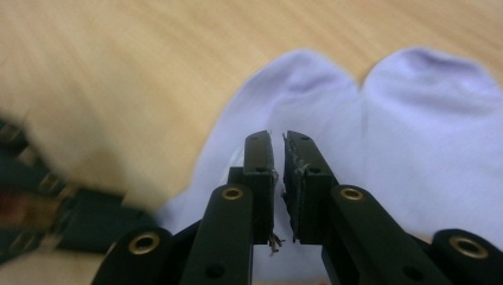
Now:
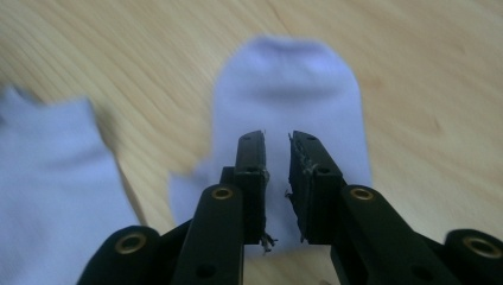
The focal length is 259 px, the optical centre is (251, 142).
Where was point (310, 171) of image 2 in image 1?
on the gripper
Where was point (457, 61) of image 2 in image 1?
out of view
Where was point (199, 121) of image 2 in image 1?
hidden
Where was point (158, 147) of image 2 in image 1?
hidden
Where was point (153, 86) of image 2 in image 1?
hidden
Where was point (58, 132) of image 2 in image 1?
hidden
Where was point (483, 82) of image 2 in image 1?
out of view
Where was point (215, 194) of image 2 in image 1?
on the gripper
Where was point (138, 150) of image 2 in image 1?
hidden
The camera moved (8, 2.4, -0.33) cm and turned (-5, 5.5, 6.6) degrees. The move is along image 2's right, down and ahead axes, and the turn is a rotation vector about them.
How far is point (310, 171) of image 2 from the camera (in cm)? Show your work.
In image 1: it moves with the camera, so can't triangulate
Estimated depth ≈ 7.7 cm
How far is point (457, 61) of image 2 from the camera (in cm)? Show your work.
In image 1: out of view, so can't triangulate
Estimated depth ≈ 16.6 cm
